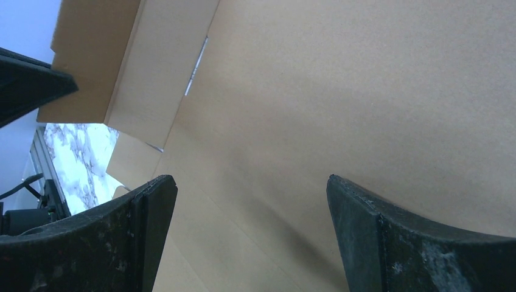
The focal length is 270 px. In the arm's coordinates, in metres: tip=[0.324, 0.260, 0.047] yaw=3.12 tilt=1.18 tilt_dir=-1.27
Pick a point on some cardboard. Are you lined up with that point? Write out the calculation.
Cardboard: at (359, 90)
Spot straight below the gripper: (283, 183)
Offset right in the image ≈ 0.054 m
Offset up in the image ≈ 0.050 m
Image right, in the arm's axes = (cos(yaw), sin(yaw)) = (cos(3.12), sin(3.12)) = (-1.000, 0.022)
Image up, in the arm's axes = (-sin(yaw), cos(yaw)) = (-0.022, -1.000)
Move = offset right × image right + offset up × image up = 0.054 × (-1.000, 0.022) + 0.050 × (-0.022, -1.000) = (-0.055, -0.049) m
New position = tip + move = (0.324, 0.260) + (-0.055, -0.049) = (0.269, 0.211) m
Length of the move = √((-0.055)² + (-0.049)²) = 0.074 m
Lined up (within 0.02 m)? 0.074 ≥ 0.02, so no
